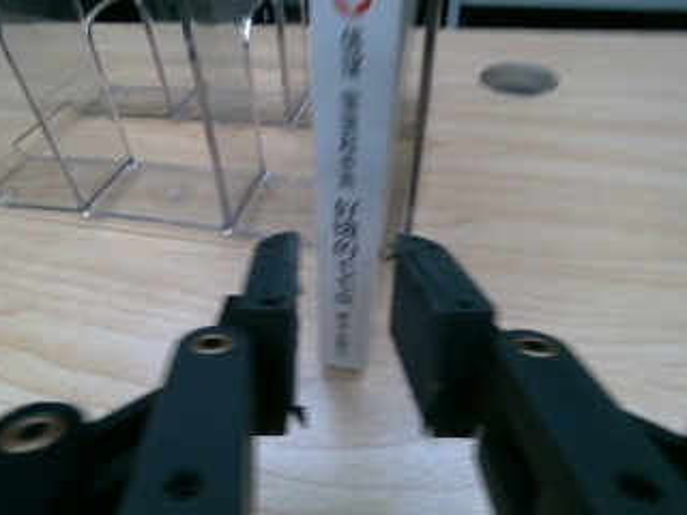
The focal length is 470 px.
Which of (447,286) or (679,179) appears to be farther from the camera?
(679,179)

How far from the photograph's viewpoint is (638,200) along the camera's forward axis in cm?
22.8

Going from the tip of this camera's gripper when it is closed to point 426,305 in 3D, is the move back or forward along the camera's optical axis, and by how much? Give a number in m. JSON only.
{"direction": "back", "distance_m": 0.031}

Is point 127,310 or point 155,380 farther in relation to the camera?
point 127,310

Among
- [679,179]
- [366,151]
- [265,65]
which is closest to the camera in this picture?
[366,151]

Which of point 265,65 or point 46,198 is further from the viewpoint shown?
point 265,65

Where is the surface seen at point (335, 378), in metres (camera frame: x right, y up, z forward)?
(-0.003, -0.043, 0.165)

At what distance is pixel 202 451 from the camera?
0.05m

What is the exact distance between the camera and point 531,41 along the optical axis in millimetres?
362

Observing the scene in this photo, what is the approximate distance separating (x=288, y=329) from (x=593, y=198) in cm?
20.3

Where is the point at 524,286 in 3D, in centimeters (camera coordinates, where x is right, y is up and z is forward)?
(7.2, -1.2, 19.2)

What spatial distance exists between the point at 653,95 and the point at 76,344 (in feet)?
1.13

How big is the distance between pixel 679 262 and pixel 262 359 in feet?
0.64

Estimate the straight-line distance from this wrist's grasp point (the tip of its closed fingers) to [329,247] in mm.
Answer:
18

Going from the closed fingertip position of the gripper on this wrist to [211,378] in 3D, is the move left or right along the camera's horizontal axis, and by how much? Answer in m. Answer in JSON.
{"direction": "left", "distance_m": 0.019}

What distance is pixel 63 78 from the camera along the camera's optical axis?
0.20 m

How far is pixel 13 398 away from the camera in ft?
0.53

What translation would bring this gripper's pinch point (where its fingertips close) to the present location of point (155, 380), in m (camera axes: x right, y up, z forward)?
(-0.069, -0.039, 0.052)

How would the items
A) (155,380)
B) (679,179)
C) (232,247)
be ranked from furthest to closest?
1. (679,179)
2. (232,247)
3. (155,380)

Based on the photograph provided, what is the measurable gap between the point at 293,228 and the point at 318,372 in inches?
3.04

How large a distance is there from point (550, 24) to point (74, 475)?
6.430ft

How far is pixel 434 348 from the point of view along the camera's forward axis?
7.9cm

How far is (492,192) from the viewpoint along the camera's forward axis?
235 millimetres

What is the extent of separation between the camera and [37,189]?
0.810ft

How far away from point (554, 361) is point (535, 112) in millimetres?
254

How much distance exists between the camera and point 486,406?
7.8 centimetres

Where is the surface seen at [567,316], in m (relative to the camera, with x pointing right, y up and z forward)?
(0.084, -0.022, 0.182)
